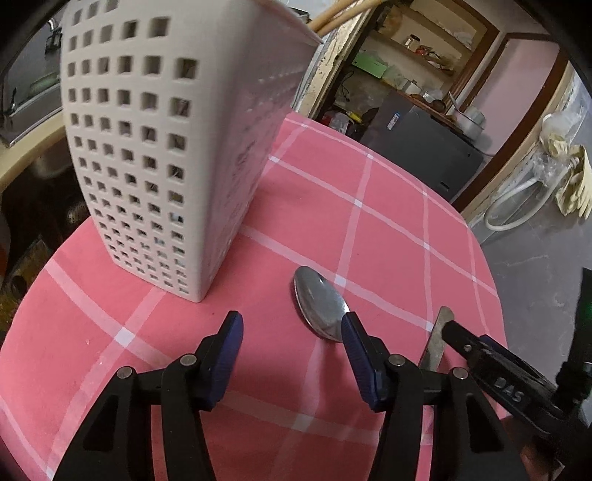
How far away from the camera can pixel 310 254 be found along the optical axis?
0.557ft

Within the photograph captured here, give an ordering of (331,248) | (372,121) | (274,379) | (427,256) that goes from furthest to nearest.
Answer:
(372,121) → (427,256) → (331,248) → (274,379)

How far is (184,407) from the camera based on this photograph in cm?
4.9

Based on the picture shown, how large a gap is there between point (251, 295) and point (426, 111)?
1.058m

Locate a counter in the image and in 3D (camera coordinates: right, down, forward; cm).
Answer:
(389, 229), at (10.2, -2.9, 22.4)

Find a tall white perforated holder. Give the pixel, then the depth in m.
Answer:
[166,147], 0.046 m

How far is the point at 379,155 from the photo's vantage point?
0.995 ft

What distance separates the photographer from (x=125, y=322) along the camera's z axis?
0.093 m

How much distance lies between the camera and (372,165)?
0.274 m

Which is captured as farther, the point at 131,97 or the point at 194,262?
the point at 194,262

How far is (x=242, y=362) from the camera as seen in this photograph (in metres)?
0.107

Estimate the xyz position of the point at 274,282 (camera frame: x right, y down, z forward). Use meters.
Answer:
(-0.011, 0.016, 0.145)

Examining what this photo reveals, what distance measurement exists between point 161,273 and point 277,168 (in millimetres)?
160

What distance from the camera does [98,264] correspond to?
0.337 feet

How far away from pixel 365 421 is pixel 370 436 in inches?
0.47

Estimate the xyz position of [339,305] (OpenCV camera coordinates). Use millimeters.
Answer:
(29, 30, 139)

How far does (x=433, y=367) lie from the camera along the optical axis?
0.140 m

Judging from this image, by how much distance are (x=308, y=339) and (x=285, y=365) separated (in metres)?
0.023

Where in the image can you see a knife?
(438, 337)

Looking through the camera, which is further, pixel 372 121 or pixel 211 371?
pixel 372 121

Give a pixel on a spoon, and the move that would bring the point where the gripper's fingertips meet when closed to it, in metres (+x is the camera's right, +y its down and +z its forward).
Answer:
(319,303), offset (0.017, -0.007, 0.004)
